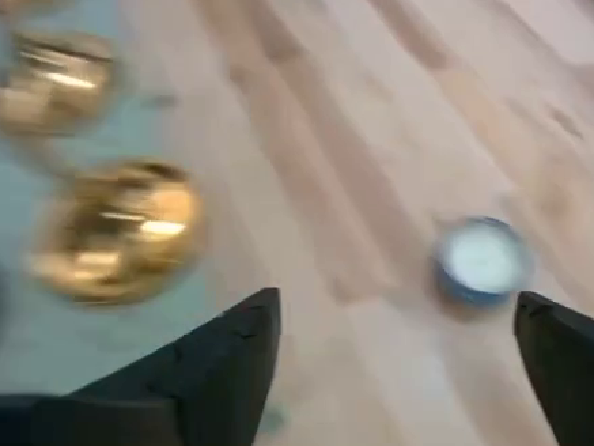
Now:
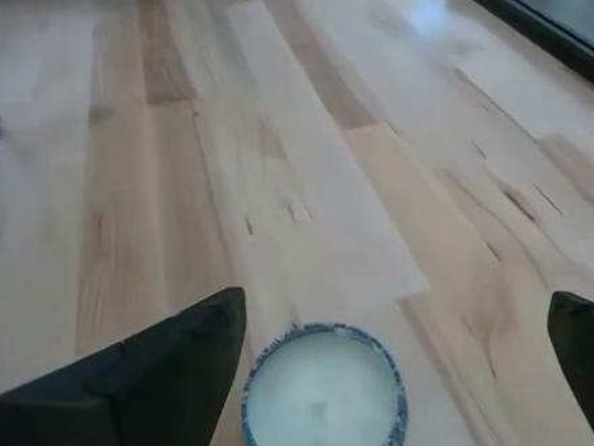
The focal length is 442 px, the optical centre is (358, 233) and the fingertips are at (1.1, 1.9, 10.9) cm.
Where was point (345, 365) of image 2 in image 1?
[493, 238]
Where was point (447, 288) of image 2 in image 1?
[527, 187]
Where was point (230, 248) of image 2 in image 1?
[377, 169]
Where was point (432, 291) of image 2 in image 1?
[518, 189]
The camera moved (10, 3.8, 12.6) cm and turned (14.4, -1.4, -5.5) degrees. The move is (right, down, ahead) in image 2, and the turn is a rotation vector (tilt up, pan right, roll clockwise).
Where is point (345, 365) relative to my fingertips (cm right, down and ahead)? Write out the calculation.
In image 1: (493, 238)
Lens distortion: small
Corrected for the turn = (493, 238) rotated by (-14.4, 1.4, 5.5) degrees = (504, 367)
Parallax in x = 504 - 345 = 159 px
Pixels from centre = 504 - 358 = 146 px
Depth = (focal length * move right - pixels from centre * move ahead) / parallax = (442 * 10 - 146 * 12.6) / 159 = (4420 - 1839.6) / 159 = 2580.4 / 159 = 16.2 cm
Right of the camera = (x - centre x) * depth / focal length = (345 - 358) * 16.2 / 442 = -0.5 cm
Down from the camera = (y - centre y) * depth / focal length = (365 - 233) * 16.2 / 442 = 4.8 cm
From the fingertips = (right, down, depth) - fingertips = (-0.5, 4.8, 16.2) - (1.1, 1.9, 10.9) = (-1.6, 2.9, 5.3) cm
Between the fingers? no
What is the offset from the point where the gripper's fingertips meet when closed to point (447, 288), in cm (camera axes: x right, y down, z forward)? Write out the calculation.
In image 1: (527, 187)
Lens distortion: small
Corrected for the turn = (527, 187) rotated by (-14.4, 1.4, 5.5) degrees = (540, 316)
Parallax in x = 540 - 447 = 93 px
Pixels from centre = 540 - 358 = 182 px
Depth = (focal length * move right - pixels from centre * move ahead) / parallax = (442 * 10 - 182 * 12.6) / 93 = (4420 - 2293.2) / 93 = 2126.8 / 93 = 22.9 cm
Right of the camera = (x - centre x) * depth / focal length = (447 - 358) * 22.9 / 442 = 4.6 cm
Down from the camera = (y - centre y) * depth / focal length = (288 - 233) * 22.9 / 442 = 2.8 cm
From the fingertips = (right, down, depth) - fingertips = (4.6, 2.8, 22.9) - (1.1, 1.9, 10.9) = (3.5, 0.9, 12.0) cm
Between the fingers? no
